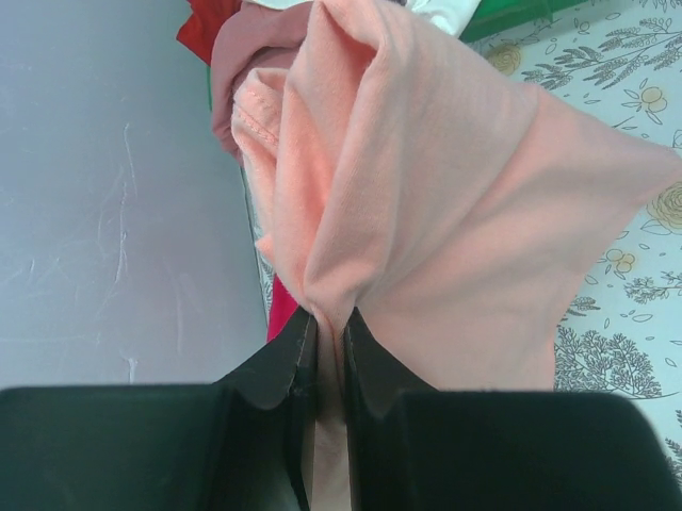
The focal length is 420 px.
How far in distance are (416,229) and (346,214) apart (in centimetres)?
3.9

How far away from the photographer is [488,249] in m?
0.183

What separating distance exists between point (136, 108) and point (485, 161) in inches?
15.29

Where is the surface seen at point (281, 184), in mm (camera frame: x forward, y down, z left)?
(142, -25, 17)

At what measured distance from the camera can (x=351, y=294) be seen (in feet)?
0.412

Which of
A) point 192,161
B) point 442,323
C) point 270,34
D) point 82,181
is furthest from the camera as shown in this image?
point 192,161

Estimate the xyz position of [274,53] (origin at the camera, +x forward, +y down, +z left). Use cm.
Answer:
(32.3, -16.0, 4.5)

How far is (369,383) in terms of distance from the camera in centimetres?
7.6

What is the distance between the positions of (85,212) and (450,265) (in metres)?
0.335

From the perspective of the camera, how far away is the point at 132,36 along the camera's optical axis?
437mm

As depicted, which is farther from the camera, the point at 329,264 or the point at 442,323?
the point at 442,323

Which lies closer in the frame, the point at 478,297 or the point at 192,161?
the point at 478,297

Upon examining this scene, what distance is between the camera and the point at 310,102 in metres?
0.138

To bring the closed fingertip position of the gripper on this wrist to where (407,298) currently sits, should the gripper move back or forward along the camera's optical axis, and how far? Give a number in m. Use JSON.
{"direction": "forward", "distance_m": 0.020}

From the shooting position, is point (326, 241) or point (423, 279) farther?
point (423, 279)

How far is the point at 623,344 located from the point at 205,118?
47.1cm

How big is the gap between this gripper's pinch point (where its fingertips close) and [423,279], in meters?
0.045

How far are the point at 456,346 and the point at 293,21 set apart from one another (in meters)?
0.260

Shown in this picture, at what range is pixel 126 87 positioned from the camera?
42.1 centimetres

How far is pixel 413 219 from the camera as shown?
0.157m

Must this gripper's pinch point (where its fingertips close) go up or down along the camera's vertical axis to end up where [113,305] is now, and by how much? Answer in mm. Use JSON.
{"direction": "down", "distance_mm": 23}

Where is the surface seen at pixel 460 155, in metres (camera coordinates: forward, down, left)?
(0.160, -0.040, -0.049)

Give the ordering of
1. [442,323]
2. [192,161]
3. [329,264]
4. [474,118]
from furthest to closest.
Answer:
[192,161] > [442,323] > [474,118] > [329,264]

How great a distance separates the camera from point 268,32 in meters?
0.312

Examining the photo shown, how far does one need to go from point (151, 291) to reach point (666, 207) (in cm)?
42.4

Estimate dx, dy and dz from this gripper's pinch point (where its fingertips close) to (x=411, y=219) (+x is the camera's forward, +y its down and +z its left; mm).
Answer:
(7, -33, -31)

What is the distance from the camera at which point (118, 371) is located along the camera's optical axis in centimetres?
37.0
